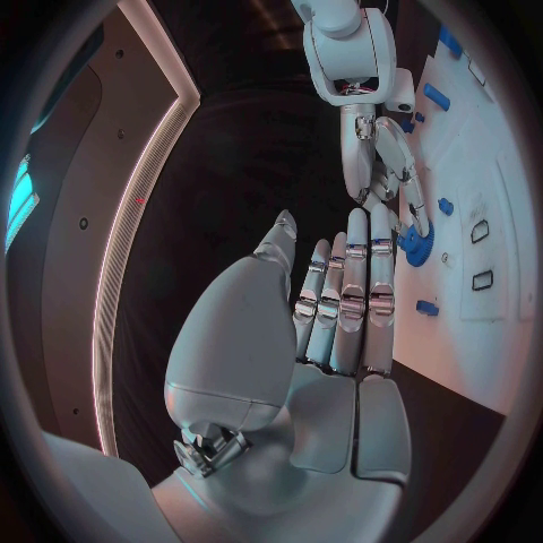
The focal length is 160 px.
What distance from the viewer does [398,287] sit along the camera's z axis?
0.230 meters

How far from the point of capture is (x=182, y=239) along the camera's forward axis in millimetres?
745

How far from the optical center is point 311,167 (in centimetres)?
69.1

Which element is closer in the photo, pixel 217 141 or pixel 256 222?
pixel 256 222

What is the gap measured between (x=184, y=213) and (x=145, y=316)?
53.3 centimetres

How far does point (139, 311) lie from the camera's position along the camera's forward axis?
0.711 m

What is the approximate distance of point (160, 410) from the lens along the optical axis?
0.559 metres

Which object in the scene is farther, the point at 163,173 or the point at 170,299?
the point at 163,173

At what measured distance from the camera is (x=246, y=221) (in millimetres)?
694

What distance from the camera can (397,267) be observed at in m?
0.247

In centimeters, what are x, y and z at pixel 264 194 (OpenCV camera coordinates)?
(-4.4, -30.1, 70.7)

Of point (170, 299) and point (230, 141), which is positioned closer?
point (170, 299)

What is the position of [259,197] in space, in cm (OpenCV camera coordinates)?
(-6.6, -28.7, 70.8)

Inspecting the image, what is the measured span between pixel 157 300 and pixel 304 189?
0.886m

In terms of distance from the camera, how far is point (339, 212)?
62.1 cm

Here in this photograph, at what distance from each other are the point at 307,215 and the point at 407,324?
0.536m

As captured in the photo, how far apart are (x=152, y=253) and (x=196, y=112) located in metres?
1.205
